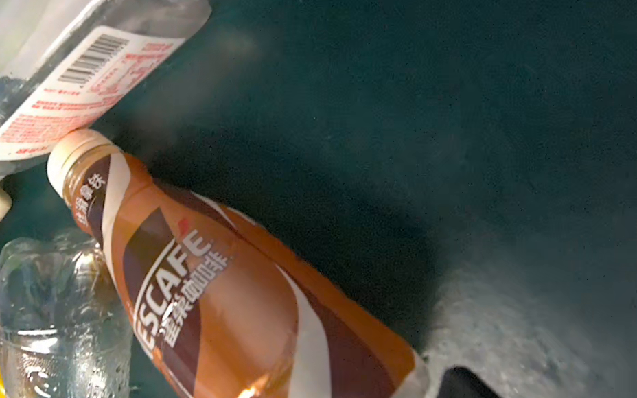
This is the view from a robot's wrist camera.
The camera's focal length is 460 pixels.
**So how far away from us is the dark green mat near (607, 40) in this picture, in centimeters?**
Approximately 14.6 cm.

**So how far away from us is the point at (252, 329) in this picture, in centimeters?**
Approximately 13.4 cm.

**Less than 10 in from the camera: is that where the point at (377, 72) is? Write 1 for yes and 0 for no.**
1

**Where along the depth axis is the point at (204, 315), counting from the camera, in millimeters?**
Approximately 137 mm.

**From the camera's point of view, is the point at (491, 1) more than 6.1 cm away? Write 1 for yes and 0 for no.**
1

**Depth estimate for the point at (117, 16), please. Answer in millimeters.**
Approximately 136 mm.

